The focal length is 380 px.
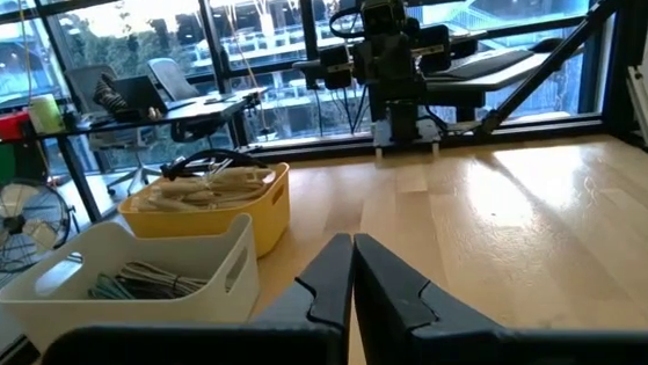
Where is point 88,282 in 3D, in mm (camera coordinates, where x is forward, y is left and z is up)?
(396, 255, -108)

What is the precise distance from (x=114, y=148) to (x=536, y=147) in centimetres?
370.0

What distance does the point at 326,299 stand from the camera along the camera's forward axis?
0.218 feet

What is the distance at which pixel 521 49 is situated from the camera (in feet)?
4.121

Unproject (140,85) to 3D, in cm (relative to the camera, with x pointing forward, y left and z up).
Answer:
(222.0, 110.1, 58.6)

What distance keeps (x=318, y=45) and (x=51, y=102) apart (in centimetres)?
178.2

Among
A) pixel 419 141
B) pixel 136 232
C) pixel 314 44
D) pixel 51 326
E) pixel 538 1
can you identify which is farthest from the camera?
pixel 538 1

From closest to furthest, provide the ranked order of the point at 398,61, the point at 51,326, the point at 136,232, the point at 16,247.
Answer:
the point at 51,326 < the point at 136,232 < the point at 398,61 < the point at 16,247

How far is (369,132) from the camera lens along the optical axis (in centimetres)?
85.7

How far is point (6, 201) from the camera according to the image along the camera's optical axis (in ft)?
7.158

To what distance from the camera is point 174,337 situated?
0.035 m

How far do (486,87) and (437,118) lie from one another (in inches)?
9.76

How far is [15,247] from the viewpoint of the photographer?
7.069 feet

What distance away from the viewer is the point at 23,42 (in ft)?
12.033

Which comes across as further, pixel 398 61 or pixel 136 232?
pixel 398 61

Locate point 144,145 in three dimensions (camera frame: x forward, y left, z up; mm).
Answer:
(3382, 1644, 339)

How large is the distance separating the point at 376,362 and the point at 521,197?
50.0cm

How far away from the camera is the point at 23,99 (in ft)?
12.681

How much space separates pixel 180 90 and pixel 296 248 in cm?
300.8

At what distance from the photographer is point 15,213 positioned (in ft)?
7.120

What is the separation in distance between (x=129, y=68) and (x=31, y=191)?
184.4cm

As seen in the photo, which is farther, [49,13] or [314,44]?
[49,13]

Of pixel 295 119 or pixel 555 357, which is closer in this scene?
pixel 555 357
